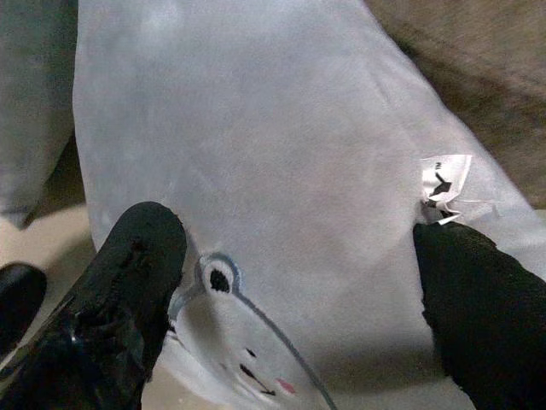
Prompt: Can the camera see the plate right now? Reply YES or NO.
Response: NO

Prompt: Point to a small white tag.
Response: column 444, row 187

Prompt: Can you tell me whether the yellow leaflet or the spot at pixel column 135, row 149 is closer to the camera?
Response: Not visible

